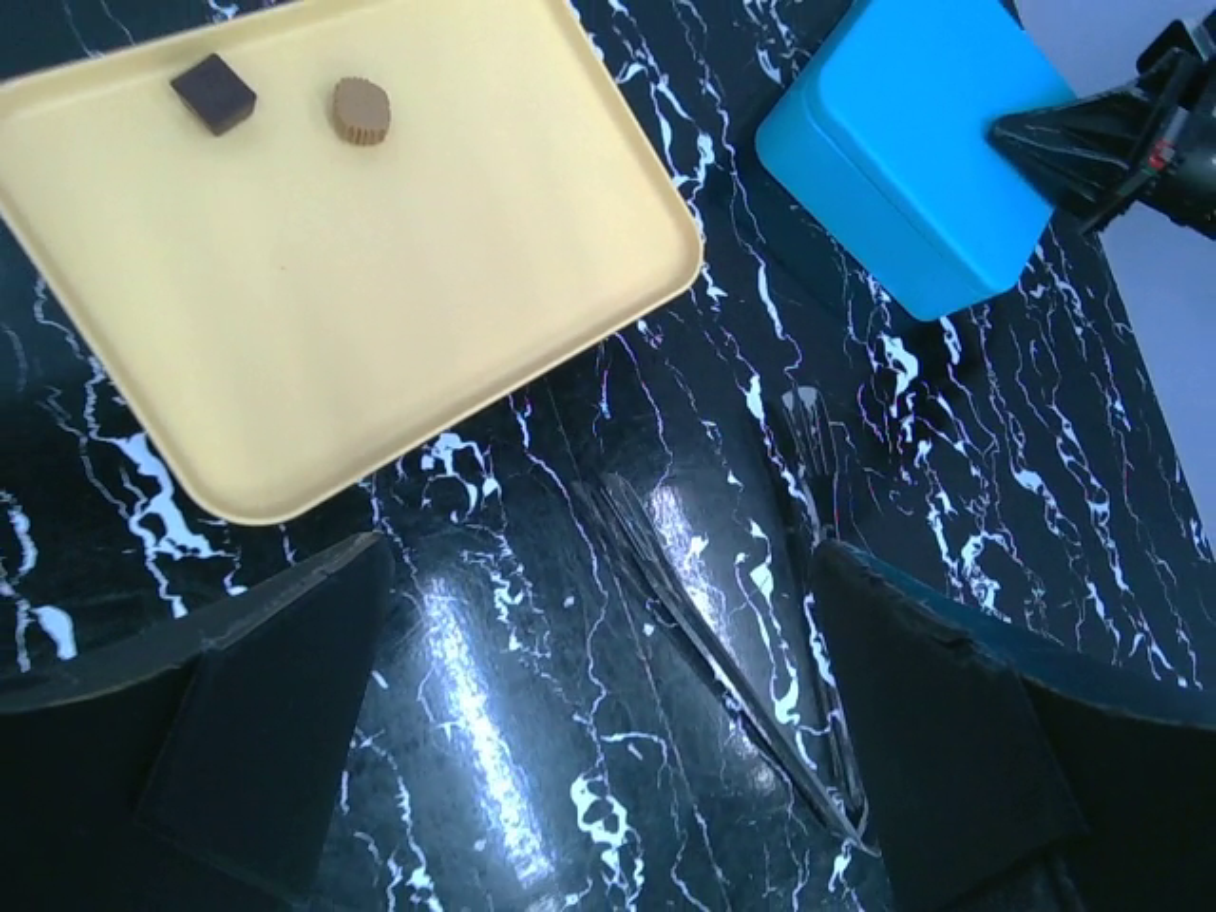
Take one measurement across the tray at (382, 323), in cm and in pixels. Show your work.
Physical size ~ 31.0 cm
Edges: (84, 338), (590, 45)
Apparent size = sqrt((590 - 84)**2 + (338 - 45)**2) = 585 px
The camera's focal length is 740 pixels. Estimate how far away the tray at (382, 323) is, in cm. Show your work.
Distance = focal length * physical size / apparent size = 740 * 31.0 / 585 = 39.2 cm
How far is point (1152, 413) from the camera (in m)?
0.607
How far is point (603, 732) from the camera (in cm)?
39.1
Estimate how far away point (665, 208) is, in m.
0.443
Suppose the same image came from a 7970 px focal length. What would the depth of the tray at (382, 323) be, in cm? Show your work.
Distance = focal length * physical size / apparent size = 7970 * 31.0 / 585 = 422.3 cm
